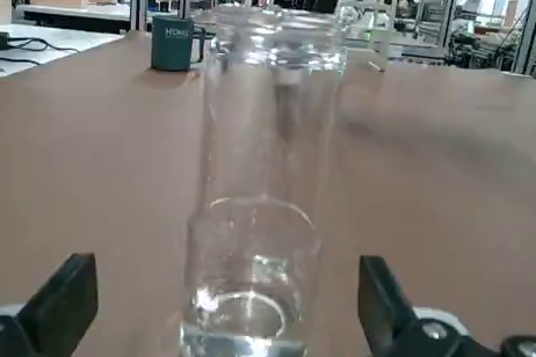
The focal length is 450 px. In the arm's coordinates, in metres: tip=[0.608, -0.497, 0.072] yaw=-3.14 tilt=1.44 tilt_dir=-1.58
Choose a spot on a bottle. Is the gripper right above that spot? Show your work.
Bottle: pixel (255, 213)
Going straight down, the gripper lands: below the picture
Error right in the picture ≈ 0.007 m
Error up in the picture ≈ 0.016 m
Picture right, in the arm's axes = (cos(yaw), sin(yaw)) = (cos(-3.14), sin(-3.14)) = (-1.000, -0.002)
Picture up, in the arm's axes = (-sin(yaw), cos(yaw)) = (0.002, -1.000)
Move = error right · picture right + error up · picture up = 0.007 · (-1.000, -0.002) + 0.016 · (0.002, -1.000) = (-0.007, -0.016) m
Target = tip + move = (0.608, -0.497) + (-0.007, -0.016) = (0.601, -0.513) m
Length of the move = √((-0.007)² + (-0.016)²) = 0.017 m
Lined up (within 0.02 m)? 0.017 < 0.02, so yes
